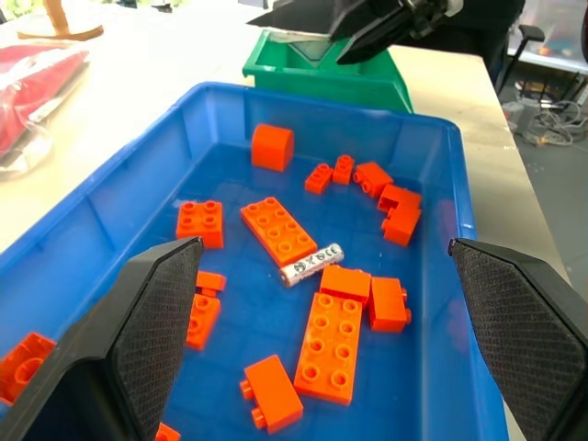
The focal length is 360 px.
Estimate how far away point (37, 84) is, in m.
0.40
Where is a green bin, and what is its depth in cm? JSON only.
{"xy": [323, 83], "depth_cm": 32.5}
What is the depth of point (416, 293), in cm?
23.9
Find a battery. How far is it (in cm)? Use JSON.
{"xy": [297, 271], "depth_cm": 22.9}
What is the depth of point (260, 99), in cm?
32.7
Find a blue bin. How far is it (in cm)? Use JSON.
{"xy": [425, 386], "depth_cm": 19.1}
